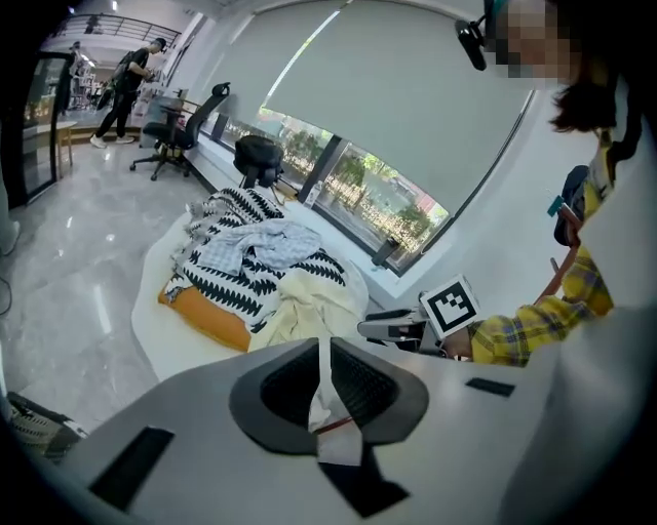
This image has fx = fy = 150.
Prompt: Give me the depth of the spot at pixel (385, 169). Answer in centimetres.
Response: Depth: 90.6 centimetres.

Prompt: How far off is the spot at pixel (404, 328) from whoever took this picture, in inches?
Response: Estimated at 8.4 inches.

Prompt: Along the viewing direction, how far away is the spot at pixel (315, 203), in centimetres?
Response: Depth: 112.8 centimetres.

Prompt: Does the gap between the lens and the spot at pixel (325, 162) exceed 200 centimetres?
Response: no

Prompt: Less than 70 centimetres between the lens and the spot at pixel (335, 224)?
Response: no

